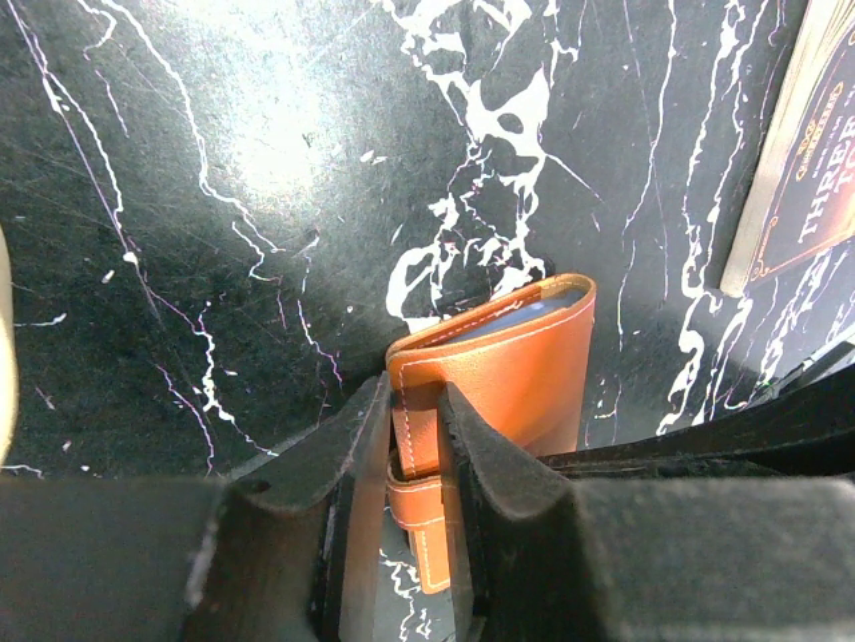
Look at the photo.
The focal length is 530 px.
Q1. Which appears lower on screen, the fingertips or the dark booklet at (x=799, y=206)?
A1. The fingertips

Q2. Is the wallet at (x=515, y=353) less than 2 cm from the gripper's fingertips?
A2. Nope

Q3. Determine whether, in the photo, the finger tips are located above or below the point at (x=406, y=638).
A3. Above

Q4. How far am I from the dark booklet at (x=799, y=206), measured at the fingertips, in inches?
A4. Approx. 8.2 in

